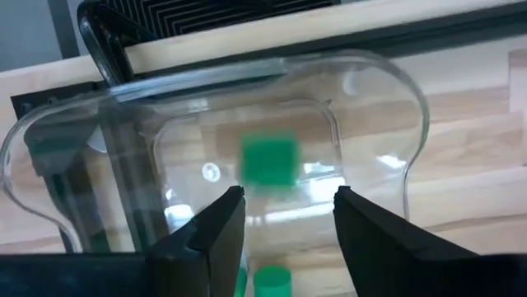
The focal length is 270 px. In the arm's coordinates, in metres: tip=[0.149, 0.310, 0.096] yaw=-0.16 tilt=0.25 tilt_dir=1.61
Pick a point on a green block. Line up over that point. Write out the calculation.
Green block: pixel (269, 149)
Going straight down, the gripper lands at: (285, 162)
Error right in the picture: about -0.013 m
Error up in the picture: about 0.010 m
Picture right, in the arm's axes = (cos(yaw), sin(yaw)) = (cos(-0.16), sin(-0.16)) = (0.987, -0.159)
Picture up, in the arm's axes = (-sin(yaw), cos(yaw)) = (0.159, 0.987)
Move = error right * picture right + error up * picture up = -0.013 * (0.987, -0.159) + 0.010 * (0.159, 0.987) = (-0.011, 0.012) m
New position = tip + move = (0.149, 0.310) + (-0.011, 0.012) = (0.138, 0.322) m
Length of the move = sqrt((-0.011)^2 + 0.012^2) = 0.016 m
Lined up before moving (within 0.02 m)? 0.016 < 0.02, so yes
